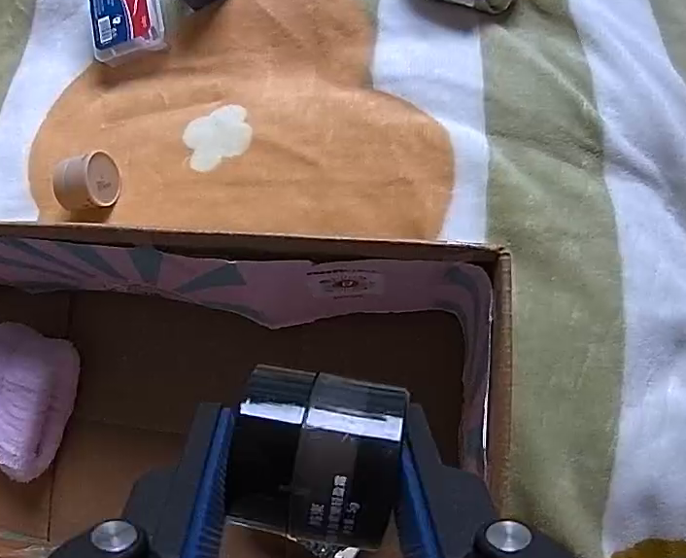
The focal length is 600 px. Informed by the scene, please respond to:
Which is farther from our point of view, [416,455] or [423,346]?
[423,346]

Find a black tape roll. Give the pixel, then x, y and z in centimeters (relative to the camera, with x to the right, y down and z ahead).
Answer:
[320,455], at (-0.4, 3.1, 10.1)

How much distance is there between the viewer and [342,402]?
0.356ft

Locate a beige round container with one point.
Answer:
(86, 180)

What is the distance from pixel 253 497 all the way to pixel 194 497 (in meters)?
0.02

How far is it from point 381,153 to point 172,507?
196mm

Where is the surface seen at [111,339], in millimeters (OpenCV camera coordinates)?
(-100, 27, 242)

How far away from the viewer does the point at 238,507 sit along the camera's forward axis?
10.4cm

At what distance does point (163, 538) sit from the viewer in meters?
0.07

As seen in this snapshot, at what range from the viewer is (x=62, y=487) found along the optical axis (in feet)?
0.76

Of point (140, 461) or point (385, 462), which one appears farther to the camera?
point (140, 461)

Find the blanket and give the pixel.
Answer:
(645,192)

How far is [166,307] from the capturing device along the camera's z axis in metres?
0.24

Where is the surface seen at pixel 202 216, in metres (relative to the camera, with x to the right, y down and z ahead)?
(-0.059, -0.026, 0.245)

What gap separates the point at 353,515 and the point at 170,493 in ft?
0.11

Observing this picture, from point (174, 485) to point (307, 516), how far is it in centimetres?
2.8

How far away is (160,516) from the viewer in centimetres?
7.9

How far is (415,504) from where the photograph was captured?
3.43 inches

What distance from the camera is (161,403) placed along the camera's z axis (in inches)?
9.30

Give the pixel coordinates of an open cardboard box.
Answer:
(499, 348)
